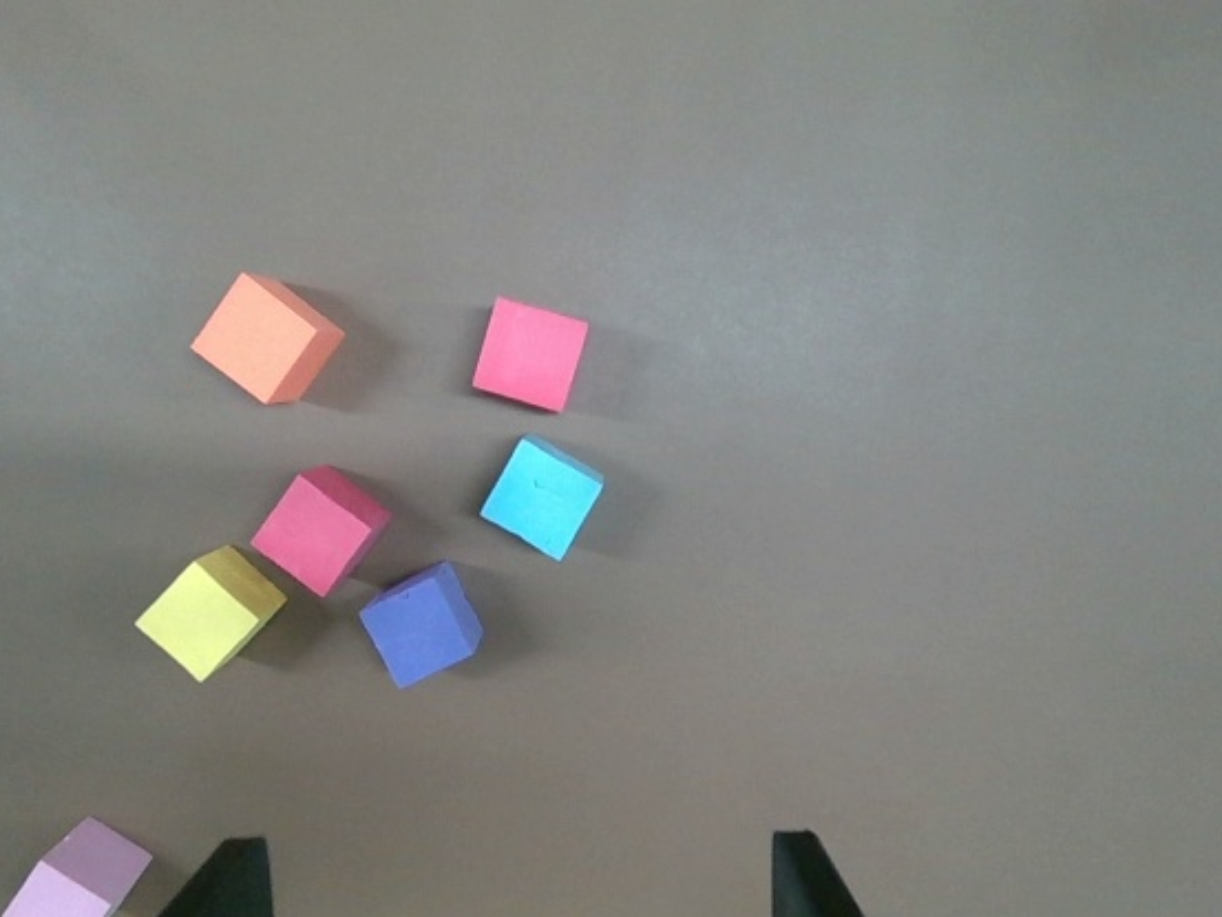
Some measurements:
[request] Turn this picture upside down. Is the light blue block at <542, 498> then on the left or right of the orange block at <261, 336>?
[reply] left
[request] To stop the pink block at <321, 529> from being pushed sideways into the light blue block at <542, 498>, which side of the pink block at <321, 529> should a stopper go on, right or left, as the camera sees it?
[reply] right
[request] Which half of the photo could be discarded by mistake without losing the yellow block at <217, 602>, left or right?
[reply] right
[request] Imagine showing someone this image flipped left-to-right; which object would they see farther left, the pink block at <321, 529> or the purple block at <80, 882>?
[reply] the pink block
